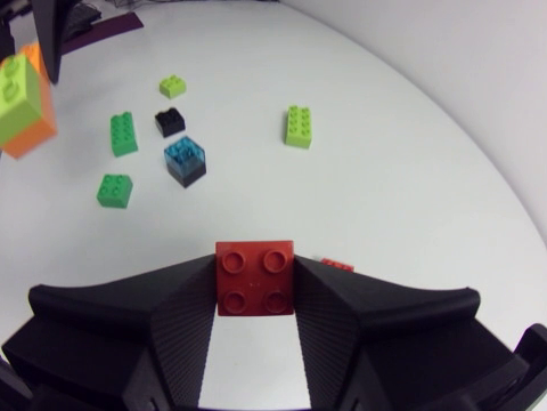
The spot at (193, 131) appears at a camera distance of 31.7cm.
The real-world distance between the spot at (46, 155) and the red plastic brick near (255, 277) is approximately 37.0cm.
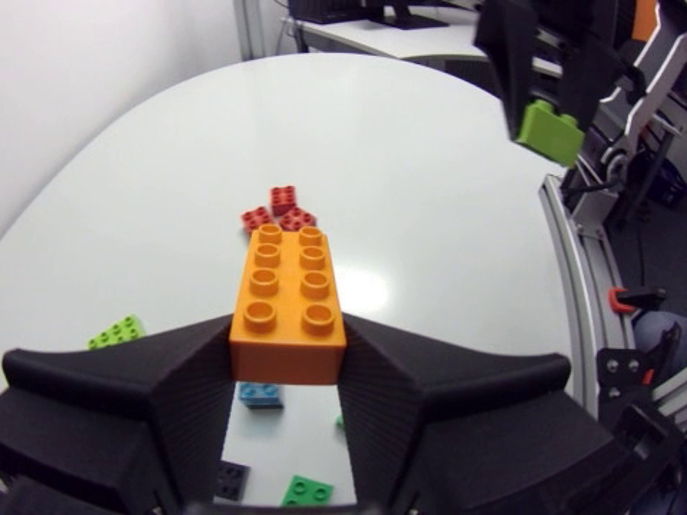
The spot at (266, 279) appears at a camera distance of 9.8cm.
The real-world distance between the small translucent blue brick near (261, 395) and the spot at (269, 109) is approximately 52.1cm.
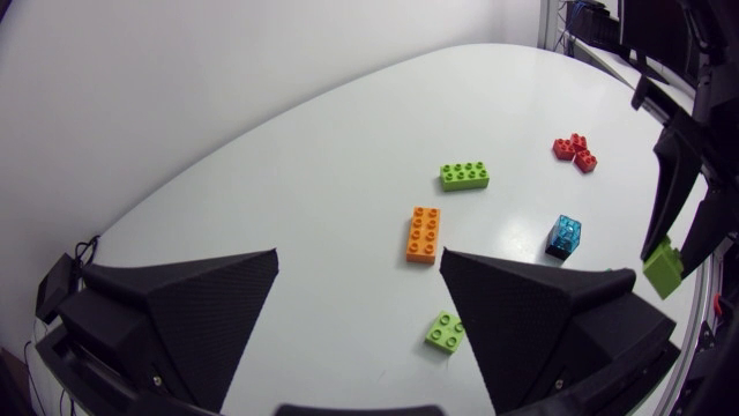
The lime six-stud brick near (463, 175) appears at a camera distance of 32.1cm.
The real-world distance between the orange brick near (423, 236) and the lime six-stud brick near (463, 175) is approximately 10.6cm.
